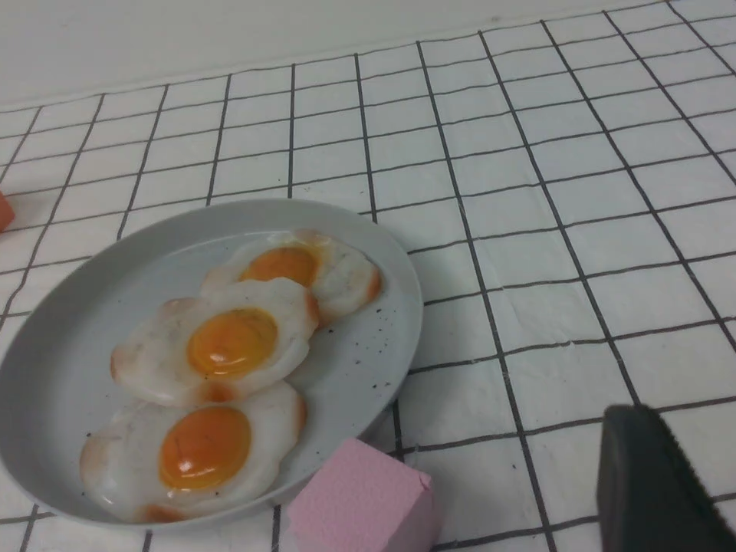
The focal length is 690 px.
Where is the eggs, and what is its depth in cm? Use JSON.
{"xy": [228, 340], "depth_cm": 29.9}
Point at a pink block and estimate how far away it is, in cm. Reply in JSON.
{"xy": [359, 501], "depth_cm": 22.0}
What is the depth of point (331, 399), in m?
0.290
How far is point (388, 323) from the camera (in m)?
0.318
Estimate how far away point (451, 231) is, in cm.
36.4
